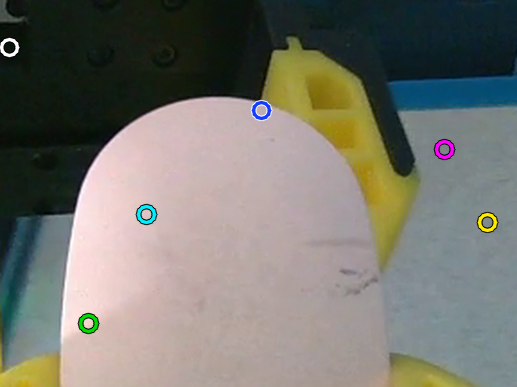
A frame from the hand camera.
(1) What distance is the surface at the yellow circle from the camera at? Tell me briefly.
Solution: Somewhere near 62.2 cm.
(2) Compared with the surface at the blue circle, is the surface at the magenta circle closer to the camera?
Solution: no
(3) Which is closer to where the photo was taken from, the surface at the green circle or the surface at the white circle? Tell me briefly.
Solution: The surface at the green circle, by the look of it.
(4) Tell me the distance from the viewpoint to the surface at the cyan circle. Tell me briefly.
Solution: Somewhere near 9.1 cm.
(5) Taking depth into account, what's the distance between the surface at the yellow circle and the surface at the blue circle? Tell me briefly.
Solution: It comes to 56.1 cm.
